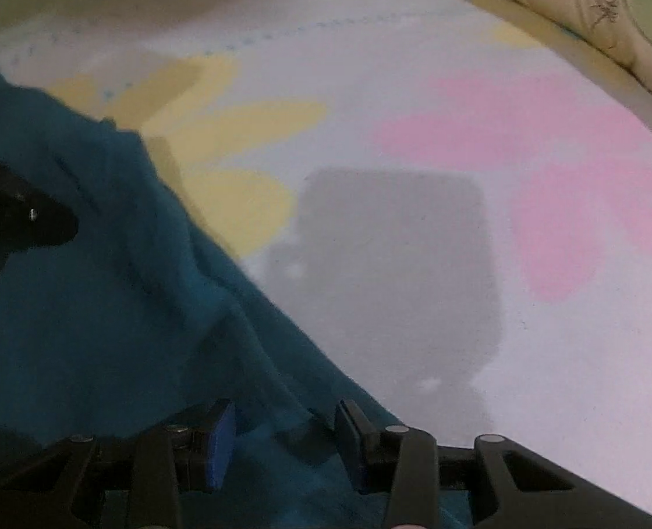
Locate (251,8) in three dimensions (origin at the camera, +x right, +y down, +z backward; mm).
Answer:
(-65, -251, -364)

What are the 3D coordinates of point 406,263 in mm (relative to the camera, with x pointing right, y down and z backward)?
(39, -1, -211)

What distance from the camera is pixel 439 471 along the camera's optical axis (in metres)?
0.080

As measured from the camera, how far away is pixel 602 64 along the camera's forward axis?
384 millimetres

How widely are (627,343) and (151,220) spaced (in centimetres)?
25.3

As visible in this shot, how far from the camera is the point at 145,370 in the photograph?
0.151m

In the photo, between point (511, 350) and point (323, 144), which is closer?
point (511, 350)

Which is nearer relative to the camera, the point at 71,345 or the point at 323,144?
the point at 71,345

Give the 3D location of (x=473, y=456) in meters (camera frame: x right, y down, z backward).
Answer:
(0.034, 0.042, -0.087)

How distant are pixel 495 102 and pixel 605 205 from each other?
0.365 feet

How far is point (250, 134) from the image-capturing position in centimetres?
25.8

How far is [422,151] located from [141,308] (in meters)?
0.186

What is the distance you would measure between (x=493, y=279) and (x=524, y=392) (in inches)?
2.34

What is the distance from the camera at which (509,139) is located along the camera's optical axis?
0.903 feet

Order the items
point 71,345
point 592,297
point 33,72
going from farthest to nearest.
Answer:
1. point 33,72
2. point 592,297
3. point 71,345

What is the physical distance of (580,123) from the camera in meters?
0.303

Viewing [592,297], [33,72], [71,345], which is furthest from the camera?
[33,72]

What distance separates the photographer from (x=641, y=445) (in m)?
0.164

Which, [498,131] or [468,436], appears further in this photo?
[498,131]

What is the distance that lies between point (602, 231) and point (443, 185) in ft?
0.367

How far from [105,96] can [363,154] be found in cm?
19.7

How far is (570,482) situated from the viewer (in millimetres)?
68

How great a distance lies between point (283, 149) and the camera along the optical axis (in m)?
0.251
